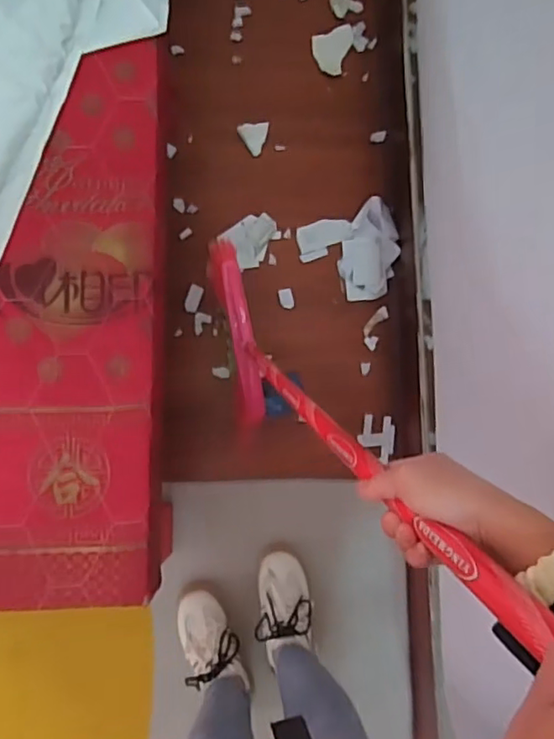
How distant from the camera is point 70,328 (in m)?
0.805

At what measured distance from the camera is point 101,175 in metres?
0.839

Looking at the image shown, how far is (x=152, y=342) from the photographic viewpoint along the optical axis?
2.663 ft

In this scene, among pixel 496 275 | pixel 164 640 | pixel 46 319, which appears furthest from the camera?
pixel 164 640

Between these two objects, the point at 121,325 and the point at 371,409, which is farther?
the point at 371,409

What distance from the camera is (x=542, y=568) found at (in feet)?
1.006

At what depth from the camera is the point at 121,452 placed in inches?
30.62

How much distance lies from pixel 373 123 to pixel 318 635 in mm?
1062

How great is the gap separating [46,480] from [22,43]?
0.609 metres

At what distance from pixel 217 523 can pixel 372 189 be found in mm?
754

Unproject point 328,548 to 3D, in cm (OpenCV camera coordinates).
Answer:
(10.6, 36.7, 119.3)

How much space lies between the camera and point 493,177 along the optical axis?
0.597 metres

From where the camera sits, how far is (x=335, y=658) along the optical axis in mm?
1128

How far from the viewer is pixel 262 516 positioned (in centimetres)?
119.6

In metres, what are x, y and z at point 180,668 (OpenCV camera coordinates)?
(-0.178, 0.551, 1.073)

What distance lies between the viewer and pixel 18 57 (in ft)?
2.686

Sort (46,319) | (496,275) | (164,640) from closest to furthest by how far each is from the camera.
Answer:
(496,275) → (46,319) → (164,640)

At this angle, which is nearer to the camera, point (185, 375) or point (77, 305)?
point (77, 305)

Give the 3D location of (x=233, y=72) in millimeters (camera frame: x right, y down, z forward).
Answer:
(-93, -636, 1249)

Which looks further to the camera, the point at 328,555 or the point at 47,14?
the point at 328,555

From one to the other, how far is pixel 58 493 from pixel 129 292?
28.6cm

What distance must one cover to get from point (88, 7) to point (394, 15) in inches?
27.78

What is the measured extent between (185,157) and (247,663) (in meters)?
1.003
